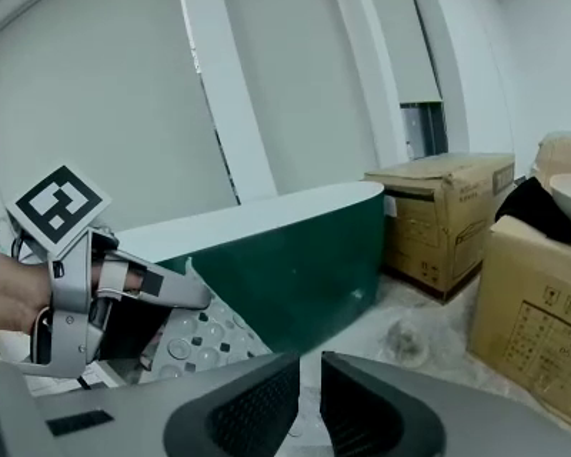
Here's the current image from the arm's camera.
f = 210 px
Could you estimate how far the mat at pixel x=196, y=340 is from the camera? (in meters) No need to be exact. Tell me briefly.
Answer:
The mat at pixel x=196, y=340 is at a depth of 0.18m.
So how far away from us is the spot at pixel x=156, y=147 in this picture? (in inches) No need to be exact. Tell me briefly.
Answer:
Along the camera's viewing axis, the spot at pixel x=156, y=147 is 43in out.
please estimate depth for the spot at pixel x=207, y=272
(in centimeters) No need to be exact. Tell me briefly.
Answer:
The spot at pixel x=207, y=272 appears at a camera distance of 49cm.
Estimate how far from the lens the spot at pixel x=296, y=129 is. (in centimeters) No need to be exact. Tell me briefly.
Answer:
Measured from the camera, the spot at pixel x=296, y=129 is 123cm away.
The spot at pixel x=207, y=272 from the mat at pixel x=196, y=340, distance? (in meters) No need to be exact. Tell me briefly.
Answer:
From the spot at pixel x=207, y=272 to the mat at pixel x=196, y=340 it is 0.32m.
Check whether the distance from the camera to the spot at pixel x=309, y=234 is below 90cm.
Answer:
yes
